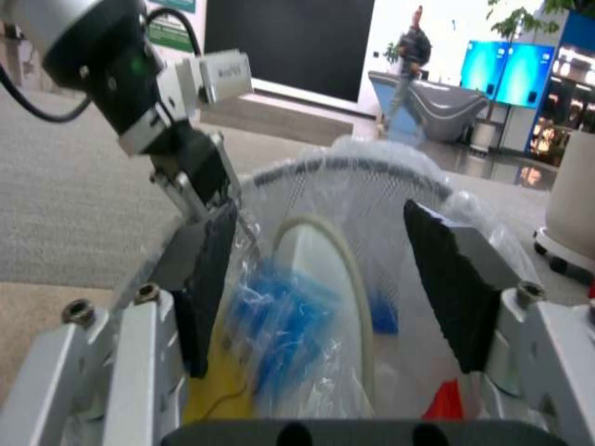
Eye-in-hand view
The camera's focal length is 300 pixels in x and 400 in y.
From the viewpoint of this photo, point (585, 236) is 131 cm away.
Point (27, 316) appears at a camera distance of 60 cm.
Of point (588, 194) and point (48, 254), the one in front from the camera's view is point (48, 254).
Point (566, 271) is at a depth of 140 cm.
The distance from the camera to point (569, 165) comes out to 133 cm.
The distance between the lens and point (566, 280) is 131 cm.
